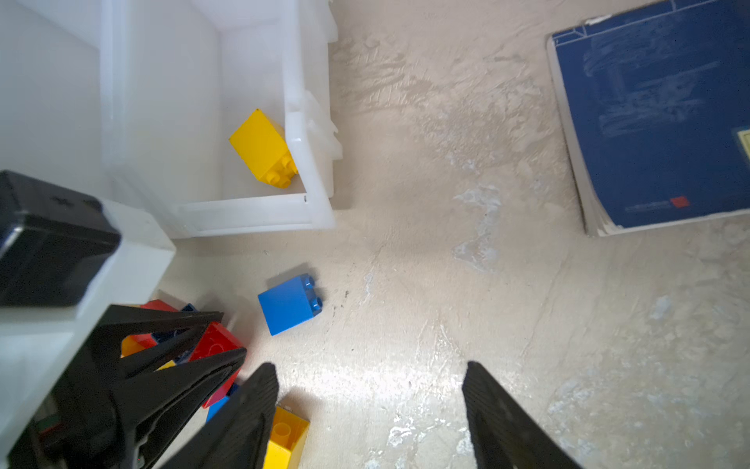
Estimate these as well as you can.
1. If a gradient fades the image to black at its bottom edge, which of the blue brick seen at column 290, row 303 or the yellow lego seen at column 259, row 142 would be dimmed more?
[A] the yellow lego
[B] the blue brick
B
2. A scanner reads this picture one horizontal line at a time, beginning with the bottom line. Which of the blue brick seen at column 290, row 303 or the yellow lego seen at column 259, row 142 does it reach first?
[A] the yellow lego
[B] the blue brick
B
